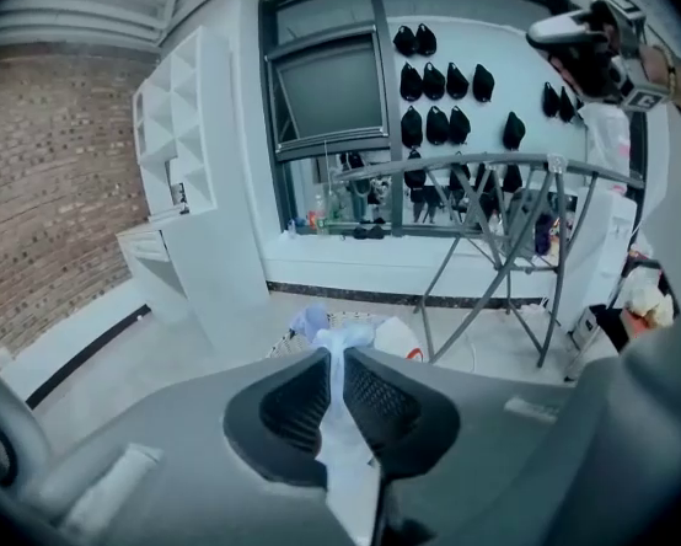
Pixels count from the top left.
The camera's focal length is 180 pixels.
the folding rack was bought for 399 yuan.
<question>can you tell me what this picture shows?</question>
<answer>a gripper with dark textured fingers holds pale fabric in a room with a brick wall, a white shelf unit, a metal folding rack and rows of black items on the far wall.</answer>
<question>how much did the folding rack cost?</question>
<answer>it cost 399 yuan.</answer>
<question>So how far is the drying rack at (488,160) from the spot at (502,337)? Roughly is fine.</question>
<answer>38 in.</answer>
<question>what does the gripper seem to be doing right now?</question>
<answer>it seems to be picking up or holding a piece of light-colored cloth.</answer>
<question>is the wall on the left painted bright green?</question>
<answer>no, it's brick</answer>
